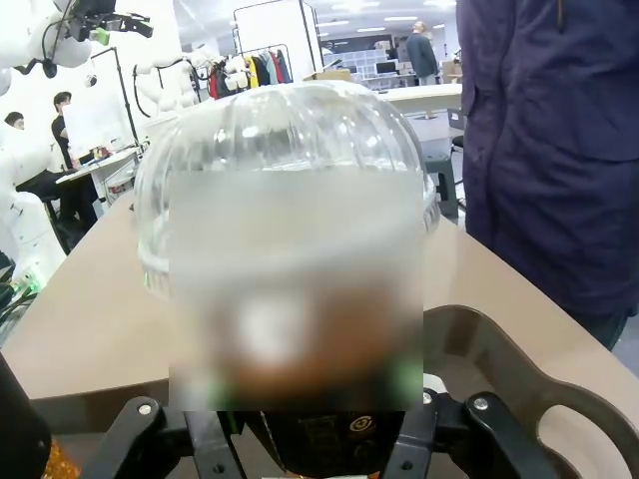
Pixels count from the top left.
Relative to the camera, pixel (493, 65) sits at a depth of 13.4 inches.
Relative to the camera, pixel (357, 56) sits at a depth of 208.3 inches.
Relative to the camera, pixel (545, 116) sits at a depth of 11.8 inches.
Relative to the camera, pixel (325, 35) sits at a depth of 197.7 inches.
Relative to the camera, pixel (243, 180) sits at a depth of 3.4 inches.
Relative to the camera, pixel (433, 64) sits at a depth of 210.1 inches.
